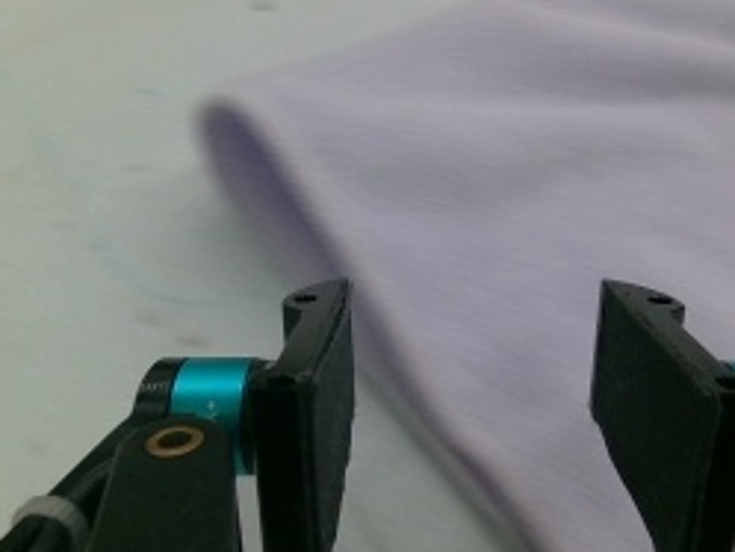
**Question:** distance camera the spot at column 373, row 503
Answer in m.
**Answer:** The spot at column 373, row 503 has a depth from the camera of 0.138 m.

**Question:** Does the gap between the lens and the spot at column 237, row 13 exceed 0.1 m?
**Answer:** yep

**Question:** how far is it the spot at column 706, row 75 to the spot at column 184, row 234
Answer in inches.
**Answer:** The straight-line distance between the spot at column 706, row 75 and the spot at column 184, row 234 is 7.2 in.

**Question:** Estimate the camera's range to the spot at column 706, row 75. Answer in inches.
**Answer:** In this image, the depth of the spot at column 706, row 75 is roughly 8.6 in.

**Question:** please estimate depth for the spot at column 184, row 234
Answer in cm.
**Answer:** The distance from the camera to the spot at column 184, row 234 is 18.4 cm.

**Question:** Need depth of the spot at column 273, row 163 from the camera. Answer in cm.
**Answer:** The distance from the camera to the spot at column 273, row 163 is 19.9 cm.

